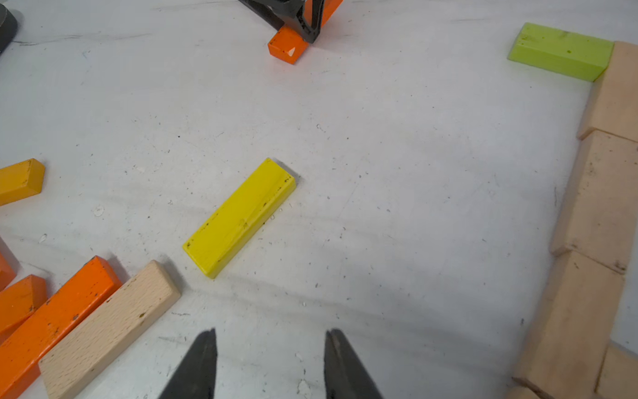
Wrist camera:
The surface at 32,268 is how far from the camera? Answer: Maybe 21.6 centimeters.
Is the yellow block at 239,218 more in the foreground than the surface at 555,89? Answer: Yes.
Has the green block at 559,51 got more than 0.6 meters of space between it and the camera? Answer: No.
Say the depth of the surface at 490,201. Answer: It's 23.2 centimeters away.
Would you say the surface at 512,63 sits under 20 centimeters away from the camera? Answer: No.
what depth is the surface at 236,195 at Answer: Looks like 22.4 centimeters.
